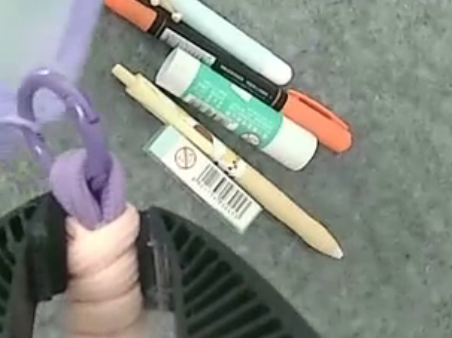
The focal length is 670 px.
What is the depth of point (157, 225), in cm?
12.0
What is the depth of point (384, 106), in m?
0.348
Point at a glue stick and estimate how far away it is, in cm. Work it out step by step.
Position in the image: (236, 112)
Opposite edges: (162, 63), (312, 158)
Size in the image = √((312 - 162)² + (158 - 63)²) = 178 px
Physical size ≈ 8.4 cm
Depth = focal length · physical size / size in the image = 670 · 8.4 / 178 = 31.6 cm
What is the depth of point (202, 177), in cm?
30.5
